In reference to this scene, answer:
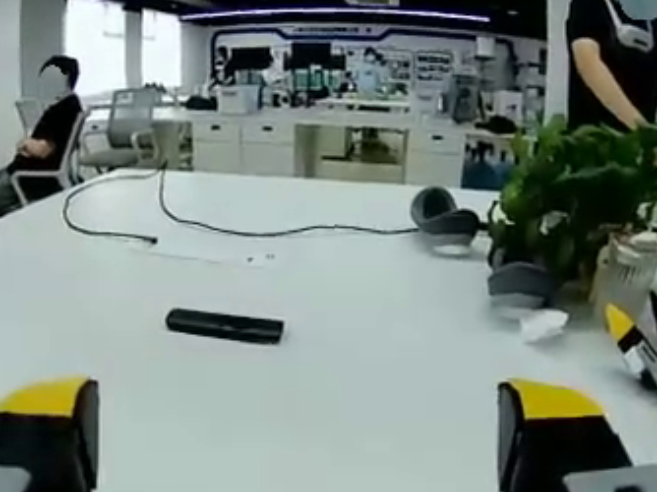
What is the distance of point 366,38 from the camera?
5060 millimetres

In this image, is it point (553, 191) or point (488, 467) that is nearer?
point (488, 467)

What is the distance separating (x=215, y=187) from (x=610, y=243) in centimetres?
99.5

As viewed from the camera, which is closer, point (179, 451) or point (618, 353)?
point (179, 451)

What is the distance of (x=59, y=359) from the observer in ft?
1.33

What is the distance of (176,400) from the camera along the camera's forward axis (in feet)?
1.26

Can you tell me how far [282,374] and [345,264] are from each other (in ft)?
1.04

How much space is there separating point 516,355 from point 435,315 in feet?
0.44

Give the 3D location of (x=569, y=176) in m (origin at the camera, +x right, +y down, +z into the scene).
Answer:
(0.356, -0.093, 0.531)

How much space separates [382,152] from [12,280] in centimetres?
285.5

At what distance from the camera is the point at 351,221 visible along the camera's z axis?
3.092 ft

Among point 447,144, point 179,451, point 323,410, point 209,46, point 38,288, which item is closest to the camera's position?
point 179,451

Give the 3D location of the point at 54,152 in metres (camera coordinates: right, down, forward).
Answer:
(-1.467, -0.471, 1.835)

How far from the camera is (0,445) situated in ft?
0.21

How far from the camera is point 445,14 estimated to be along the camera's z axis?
16.075ft

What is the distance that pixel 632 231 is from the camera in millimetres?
511

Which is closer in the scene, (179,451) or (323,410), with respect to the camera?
(179,451)

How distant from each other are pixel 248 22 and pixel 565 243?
19.475 feet

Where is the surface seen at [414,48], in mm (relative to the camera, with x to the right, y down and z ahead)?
(1162, -2561, 4935)

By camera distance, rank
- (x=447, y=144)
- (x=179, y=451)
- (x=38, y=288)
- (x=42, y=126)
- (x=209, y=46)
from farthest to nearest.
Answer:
(x=209, y=46) → (x=447, y=144) → (x=42, y=126) → (x=38, y=288) → (x=179, y=451)

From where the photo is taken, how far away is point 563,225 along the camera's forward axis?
21.91 inches

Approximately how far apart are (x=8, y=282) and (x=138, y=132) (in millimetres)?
2397

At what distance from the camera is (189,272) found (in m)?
0.66
